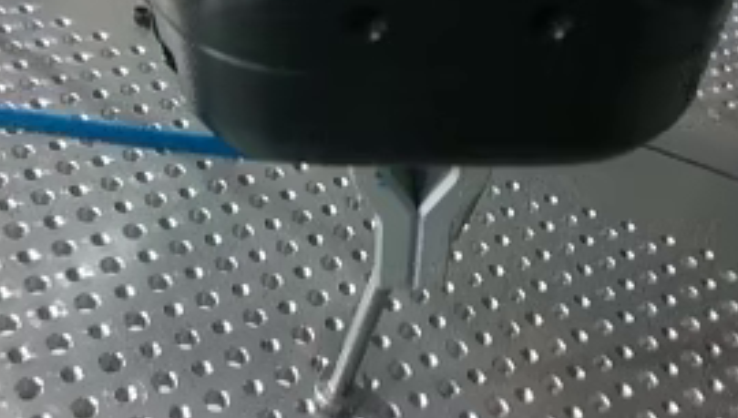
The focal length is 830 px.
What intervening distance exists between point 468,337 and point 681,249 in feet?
0.45

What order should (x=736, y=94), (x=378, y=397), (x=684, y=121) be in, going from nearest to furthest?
(x=378, y=397), (x=684, y=121), (x=736, y=94)

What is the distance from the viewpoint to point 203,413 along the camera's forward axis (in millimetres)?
290

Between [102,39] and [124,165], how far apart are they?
9.4 cm

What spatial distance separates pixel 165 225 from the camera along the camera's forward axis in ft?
1.14

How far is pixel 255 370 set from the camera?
1.007ft

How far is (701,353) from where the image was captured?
0.37 metres

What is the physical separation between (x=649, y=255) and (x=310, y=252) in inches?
6.59

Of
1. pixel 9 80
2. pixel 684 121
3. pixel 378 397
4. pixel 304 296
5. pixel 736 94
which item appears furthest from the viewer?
pixel 736 94

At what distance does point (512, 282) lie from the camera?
0.37m

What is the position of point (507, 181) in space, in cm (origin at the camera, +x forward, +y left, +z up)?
(41.7, -6.9, 1.4)

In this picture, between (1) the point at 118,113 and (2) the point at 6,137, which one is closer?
(2) the point at 6,137

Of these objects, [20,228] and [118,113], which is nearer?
[20,228]

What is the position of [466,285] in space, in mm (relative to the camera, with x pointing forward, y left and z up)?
(362, -42, -33)

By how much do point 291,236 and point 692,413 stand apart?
0.593 ft

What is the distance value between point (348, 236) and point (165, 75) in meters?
0.13

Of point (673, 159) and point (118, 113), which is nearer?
point (118, 113)

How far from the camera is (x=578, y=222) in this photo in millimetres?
408

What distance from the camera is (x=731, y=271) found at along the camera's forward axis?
1.348 ft

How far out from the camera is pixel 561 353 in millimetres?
349

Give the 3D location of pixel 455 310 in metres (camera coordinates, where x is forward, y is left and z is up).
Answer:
(0.353, -0.036, -0.043)

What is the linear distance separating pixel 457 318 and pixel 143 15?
22.7cm

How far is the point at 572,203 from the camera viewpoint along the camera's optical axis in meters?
0.42
